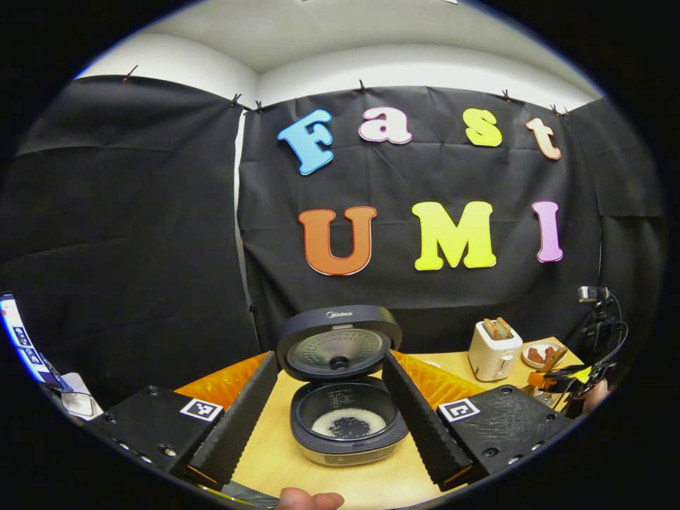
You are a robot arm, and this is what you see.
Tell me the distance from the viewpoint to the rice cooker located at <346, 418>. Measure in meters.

about 0.374 m

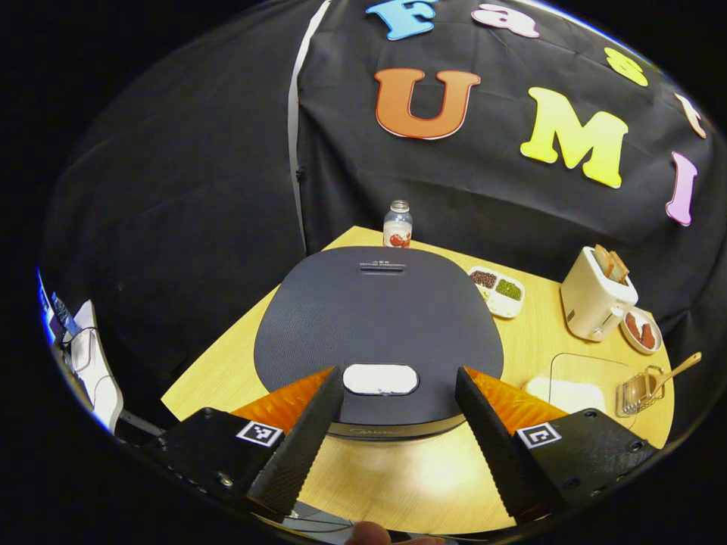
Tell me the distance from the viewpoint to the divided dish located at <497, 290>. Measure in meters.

about 0.491 m

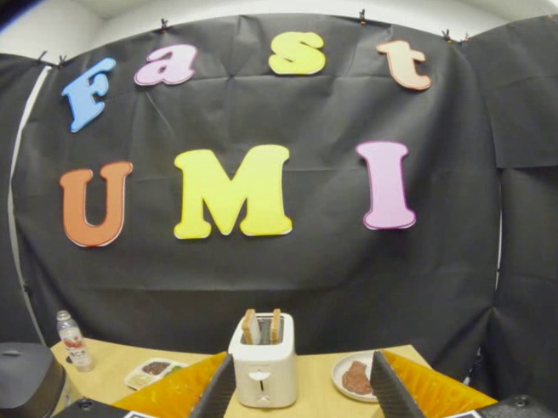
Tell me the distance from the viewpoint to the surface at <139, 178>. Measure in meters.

about 0.819 m

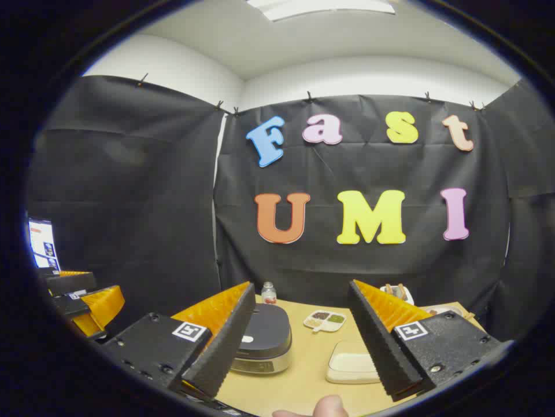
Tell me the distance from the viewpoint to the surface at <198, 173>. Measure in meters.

about 1.048 m

